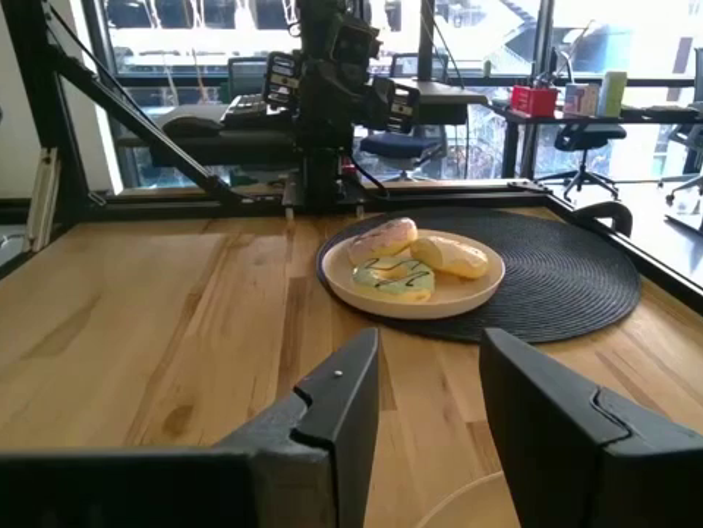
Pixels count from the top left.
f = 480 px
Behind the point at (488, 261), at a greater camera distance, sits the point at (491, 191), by 324 millimeters.
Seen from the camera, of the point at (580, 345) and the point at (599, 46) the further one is the point at (599, 46).
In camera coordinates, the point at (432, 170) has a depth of 3272 millimeters.
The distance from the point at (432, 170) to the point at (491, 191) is 2517 millimeters.
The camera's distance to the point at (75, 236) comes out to 674 millimeters.
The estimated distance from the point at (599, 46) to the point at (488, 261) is 3450 millimeters.
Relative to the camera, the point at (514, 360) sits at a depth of 83 millimeters.
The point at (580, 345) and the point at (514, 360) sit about 371 millimeters from each other.
